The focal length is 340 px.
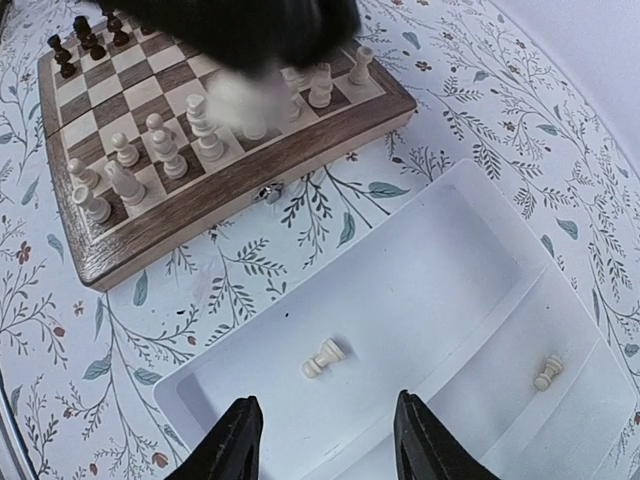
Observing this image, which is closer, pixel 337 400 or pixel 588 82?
pixel 337 400

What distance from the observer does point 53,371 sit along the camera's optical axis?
7.21 inches

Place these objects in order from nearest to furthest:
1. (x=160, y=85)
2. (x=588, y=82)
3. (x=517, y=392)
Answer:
(x=517, y=392) → (x=160, y=85) → (x=588, y=82)

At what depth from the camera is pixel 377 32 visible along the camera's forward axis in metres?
0.32

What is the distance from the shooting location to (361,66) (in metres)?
0.24

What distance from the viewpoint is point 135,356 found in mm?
197

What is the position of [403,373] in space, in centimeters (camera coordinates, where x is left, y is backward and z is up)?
(-5.4, -21.0, -9.0)

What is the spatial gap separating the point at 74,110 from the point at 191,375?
0.24m

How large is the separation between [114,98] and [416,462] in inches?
12.19

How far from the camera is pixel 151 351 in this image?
0.20 metres

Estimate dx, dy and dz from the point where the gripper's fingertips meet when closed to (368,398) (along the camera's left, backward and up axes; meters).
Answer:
(-0.029, -0.109, -0.052)

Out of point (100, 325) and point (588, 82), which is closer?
point (100, 325)

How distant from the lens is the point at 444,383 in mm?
209

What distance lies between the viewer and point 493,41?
349 mm

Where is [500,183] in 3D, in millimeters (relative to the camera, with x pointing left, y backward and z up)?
(-158, -271, 48)

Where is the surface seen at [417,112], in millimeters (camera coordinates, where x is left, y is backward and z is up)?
(-87, -287, 113)

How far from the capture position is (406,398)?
0.09 m

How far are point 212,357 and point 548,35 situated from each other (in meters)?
0.58

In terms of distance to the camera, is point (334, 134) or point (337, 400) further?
point (334, 134)

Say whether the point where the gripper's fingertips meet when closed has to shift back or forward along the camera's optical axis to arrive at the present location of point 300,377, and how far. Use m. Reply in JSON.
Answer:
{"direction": "forward", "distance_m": 0.110}

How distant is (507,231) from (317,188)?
0.15 m

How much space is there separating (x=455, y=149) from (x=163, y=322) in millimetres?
270

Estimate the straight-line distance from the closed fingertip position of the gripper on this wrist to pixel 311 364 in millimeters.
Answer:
114

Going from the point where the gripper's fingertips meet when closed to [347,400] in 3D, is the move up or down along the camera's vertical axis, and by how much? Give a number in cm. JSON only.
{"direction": "down", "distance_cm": 5.2}

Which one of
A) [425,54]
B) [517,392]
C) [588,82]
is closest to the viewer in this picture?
[517,392]

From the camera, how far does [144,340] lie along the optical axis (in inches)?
7.94

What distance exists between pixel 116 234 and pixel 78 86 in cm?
16.6
